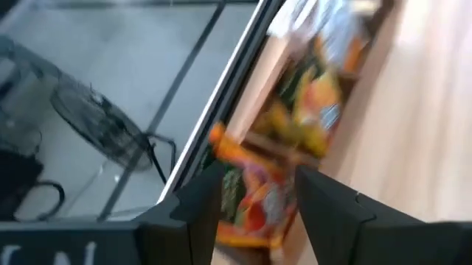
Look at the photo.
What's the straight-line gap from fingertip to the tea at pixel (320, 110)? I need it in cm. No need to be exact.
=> Approximately 9 cm.
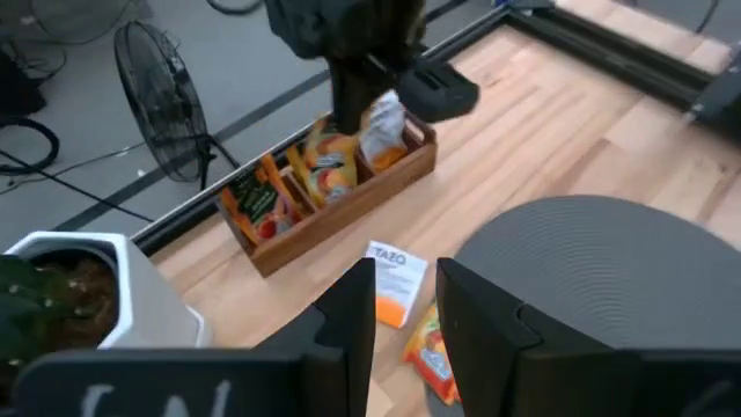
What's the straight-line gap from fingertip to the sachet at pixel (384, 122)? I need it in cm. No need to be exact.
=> Approximately 34 cm.
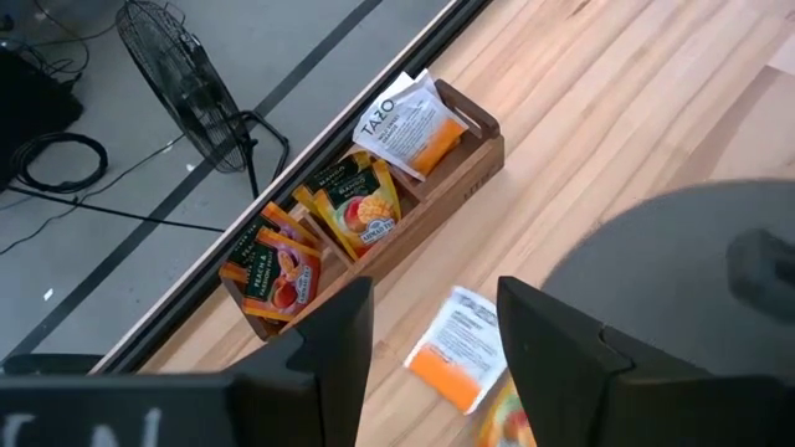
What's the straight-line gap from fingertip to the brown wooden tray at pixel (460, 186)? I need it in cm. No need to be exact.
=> Approximately 23 cm.
